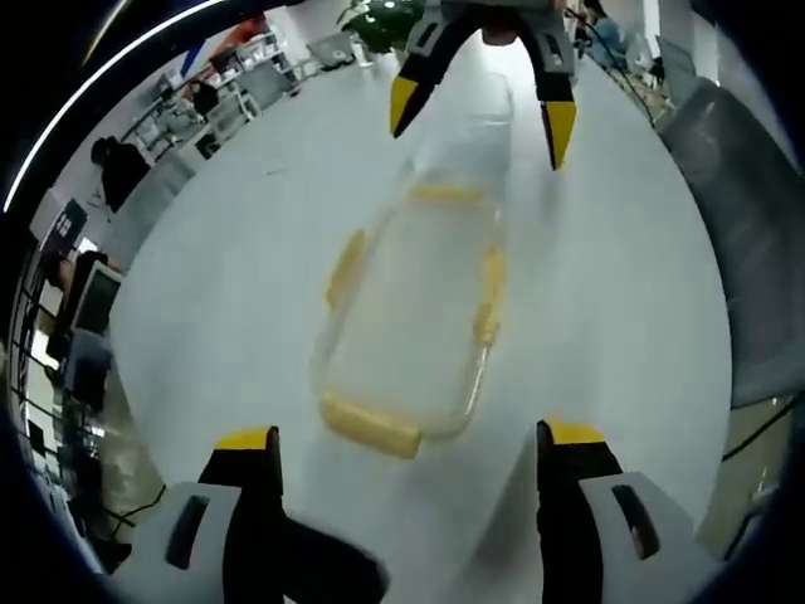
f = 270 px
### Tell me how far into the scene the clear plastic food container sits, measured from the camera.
Approximately 18.3 cm.

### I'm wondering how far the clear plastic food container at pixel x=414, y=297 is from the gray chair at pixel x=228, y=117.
Approximately 309.6 cm.

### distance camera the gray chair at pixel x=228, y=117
Approximately 176.0 cm.

